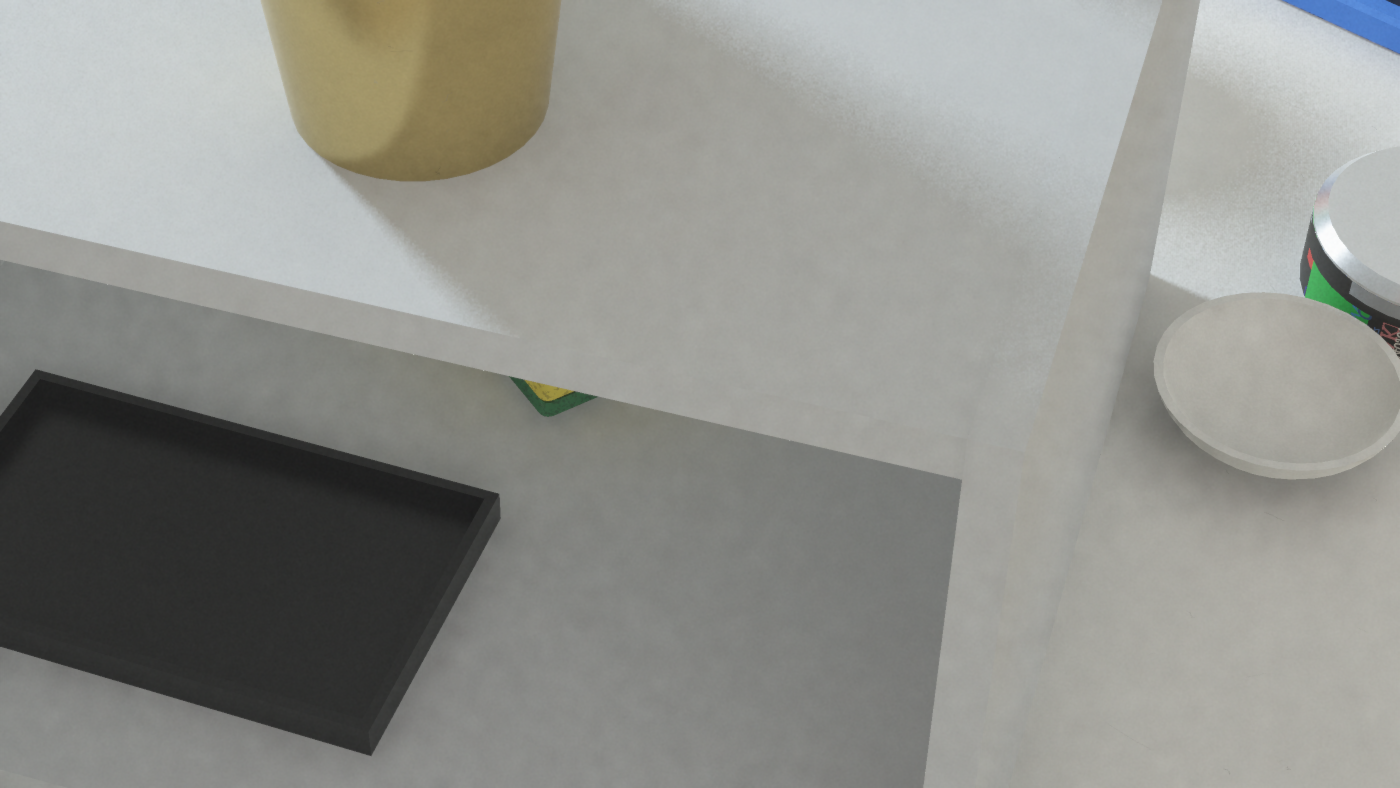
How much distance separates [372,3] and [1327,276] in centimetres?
42.2

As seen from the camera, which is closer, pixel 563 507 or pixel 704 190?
pixel 704 190

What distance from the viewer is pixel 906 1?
64.4 cm

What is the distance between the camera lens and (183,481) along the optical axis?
0.809 metres

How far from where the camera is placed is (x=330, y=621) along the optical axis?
771 mm

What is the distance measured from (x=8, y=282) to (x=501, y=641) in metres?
0.226

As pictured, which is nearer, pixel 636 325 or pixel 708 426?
pixel 636 325

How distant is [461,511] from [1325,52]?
15.55 inches

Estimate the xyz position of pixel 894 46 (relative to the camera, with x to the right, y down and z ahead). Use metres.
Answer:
(0.046, -0.082, 0.631)

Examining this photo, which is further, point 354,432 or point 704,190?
point 354,432

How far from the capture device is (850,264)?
576mm

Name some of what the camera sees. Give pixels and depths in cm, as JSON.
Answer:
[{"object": "tray", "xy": [225, 559], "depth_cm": 78.7}]

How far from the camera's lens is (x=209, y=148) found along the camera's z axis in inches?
23.61

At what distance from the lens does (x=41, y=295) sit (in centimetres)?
87.1

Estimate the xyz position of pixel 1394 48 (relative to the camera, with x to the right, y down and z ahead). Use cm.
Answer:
(25.7, -12.8, 99.4)

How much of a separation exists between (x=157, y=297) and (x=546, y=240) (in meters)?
0.325

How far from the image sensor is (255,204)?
23.09 inches

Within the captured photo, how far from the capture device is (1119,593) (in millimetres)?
804
